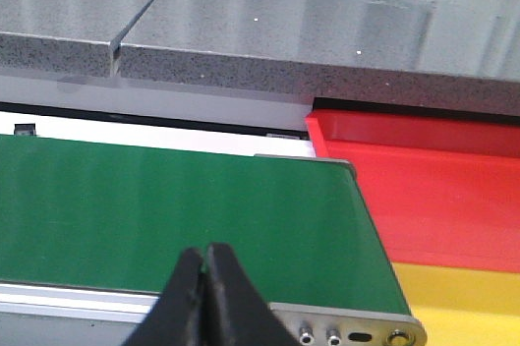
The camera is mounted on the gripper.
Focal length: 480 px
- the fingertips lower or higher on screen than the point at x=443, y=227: lower
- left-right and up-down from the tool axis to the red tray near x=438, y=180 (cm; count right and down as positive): 23.5, 13.1
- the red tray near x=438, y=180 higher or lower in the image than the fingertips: higher
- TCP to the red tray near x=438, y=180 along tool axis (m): 0.360
